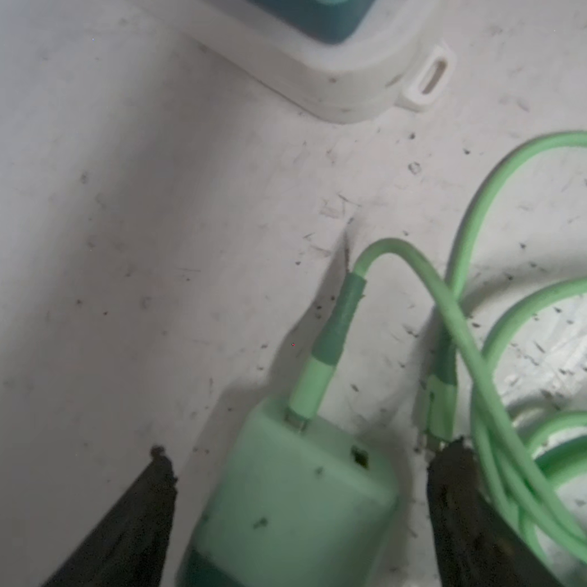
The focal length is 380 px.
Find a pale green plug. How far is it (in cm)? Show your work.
Pixel: (297, 509)
Endpoints: (215, 492), (376, 565)
Span in pixels = sqrt((376 - 215)^2 + (565 - 492)^2) = 177 px
Real span: about 3.9 cm
Depth = focal length * real span / span in pixels = 380 * 3.9 / 177 = 8.4 cm
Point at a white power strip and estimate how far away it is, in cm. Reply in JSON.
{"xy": [343, 73], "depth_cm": 9.3}
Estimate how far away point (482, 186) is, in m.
0.111
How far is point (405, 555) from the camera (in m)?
0.104
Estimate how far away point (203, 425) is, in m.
0.118
